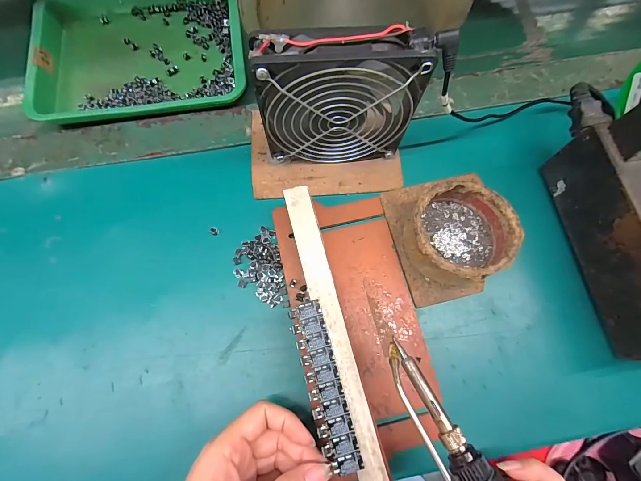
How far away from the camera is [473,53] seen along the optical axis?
0.36m

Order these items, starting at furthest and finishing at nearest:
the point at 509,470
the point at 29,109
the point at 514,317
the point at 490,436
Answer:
the point at 29,109 > the point at 514,317 > the point at 490,436 > the point at 509,470

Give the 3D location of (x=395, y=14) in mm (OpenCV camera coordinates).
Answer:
(71, -215, 296)

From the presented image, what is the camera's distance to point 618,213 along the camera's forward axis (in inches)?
9.20

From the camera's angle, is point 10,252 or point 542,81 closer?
point 10,252

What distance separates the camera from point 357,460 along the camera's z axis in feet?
0.65

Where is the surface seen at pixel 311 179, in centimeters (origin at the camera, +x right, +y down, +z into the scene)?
(-0.8, -5.9, 30.1)

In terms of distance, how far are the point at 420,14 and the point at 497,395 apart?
33.4 centimetres

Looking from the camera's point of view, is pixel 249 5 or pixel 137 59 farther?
pixel 137 59

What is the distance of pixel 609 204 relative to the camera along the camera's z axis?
24.0cm

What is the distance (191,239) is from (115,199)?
0.274ft

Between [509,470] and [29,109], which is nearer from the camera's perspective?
[509,470]

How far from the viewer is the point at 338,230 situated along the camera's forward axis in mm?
281

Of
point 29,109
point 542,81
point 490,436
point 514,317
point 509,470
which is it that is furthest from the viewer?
point 542,81

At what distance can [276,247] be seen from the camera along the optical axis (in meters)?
0.28

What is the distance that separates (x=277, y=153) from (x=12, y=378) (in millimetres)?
283

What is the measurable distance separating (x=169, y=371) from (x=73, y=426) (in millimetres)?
78

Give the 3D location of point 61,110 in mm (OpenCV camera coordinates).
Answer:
(-275, -138, 332)

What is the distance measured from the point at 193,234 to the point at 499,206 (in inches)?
10.49

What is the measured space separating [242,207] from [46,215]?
0.18m

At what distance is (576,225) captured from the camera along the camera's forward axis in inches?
10.76

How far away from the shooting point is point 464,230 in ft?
0.93

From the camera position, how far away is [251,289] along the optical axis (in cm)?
26.8
